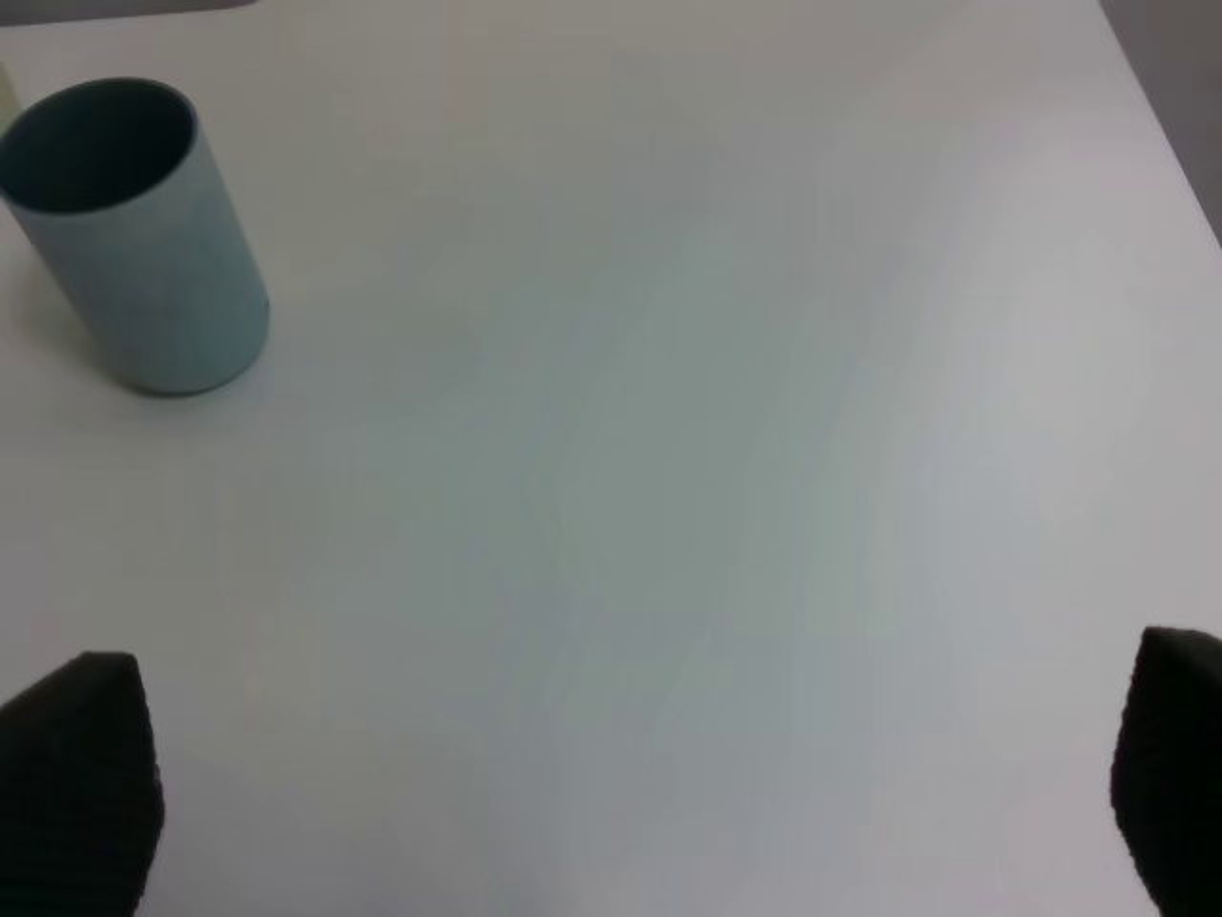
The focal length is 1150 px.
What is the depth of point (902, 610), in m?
0.375
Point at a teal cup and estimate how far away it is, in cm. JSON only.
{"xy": [111, 186], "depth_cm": 42.8}
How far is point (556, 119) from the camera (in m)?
0.532
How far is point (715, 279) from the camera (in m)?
0.467
